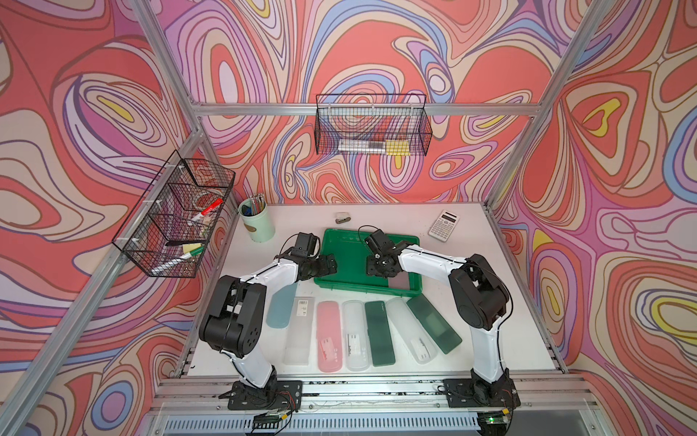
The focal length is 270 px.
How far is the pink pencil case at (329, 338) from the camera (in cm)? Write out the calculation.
Real size ~ 22.2 cm
Edge pixels: (329, 301), (329, 374)
Size in the image = 374 - 301 = 73 px
Depth = focal length * real size / size in the image = 270 * 22.2 / 73 = 82.1 cm
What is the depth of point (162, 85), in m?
0.797
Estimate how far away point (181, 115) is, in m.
0.885
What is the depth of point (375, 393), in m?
0.772
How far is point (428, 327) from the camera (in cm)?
86.8
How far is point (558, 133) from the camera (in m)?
0.854
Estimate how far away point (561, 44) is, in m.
0.784
